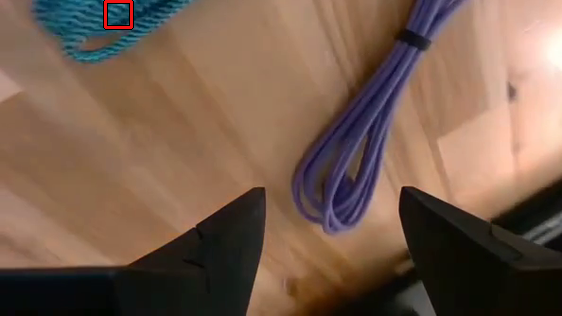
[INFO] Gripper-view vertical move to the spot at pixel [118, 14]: up
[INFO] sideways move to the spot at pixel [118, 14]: 7 centimeters to the left
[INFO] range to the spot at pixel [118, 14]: 9 centimeters
